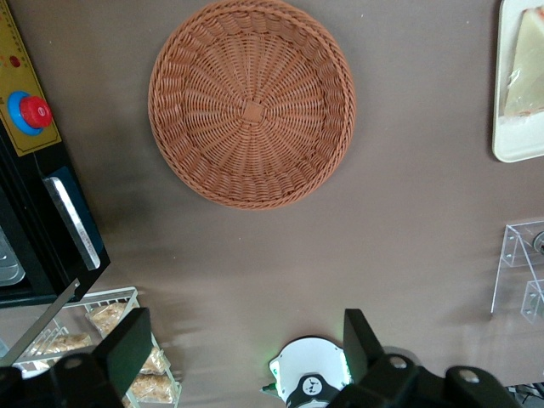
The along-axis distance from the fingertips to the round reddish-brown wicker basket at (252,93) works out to 36 cm.
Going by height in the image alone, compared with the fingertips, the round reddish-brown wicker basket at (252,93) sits higher.
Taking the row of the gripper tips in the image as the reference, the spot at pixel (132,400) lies below it.
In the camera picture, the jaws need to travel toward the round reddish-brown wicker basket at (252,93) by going up.
